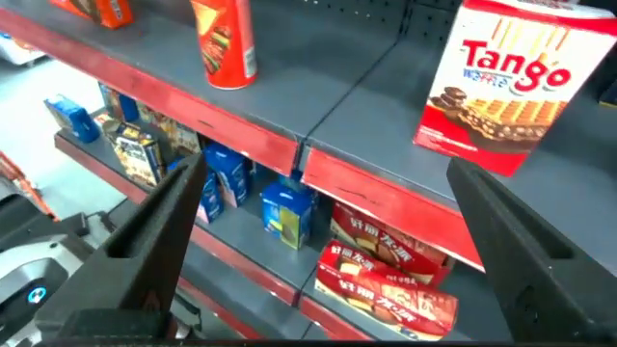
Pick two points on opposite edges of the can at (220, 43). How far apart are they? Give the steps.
Real size ≈ 6.0 cm
Edge pixels: (200, 46), (252, 40)
Size in pixels = √((252 − 200)² + (46 − 40)²) = 52 px
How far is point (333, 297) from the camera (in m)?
0.63
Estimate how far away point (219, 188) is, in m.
0.73
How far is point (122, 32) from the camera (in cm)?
49.2
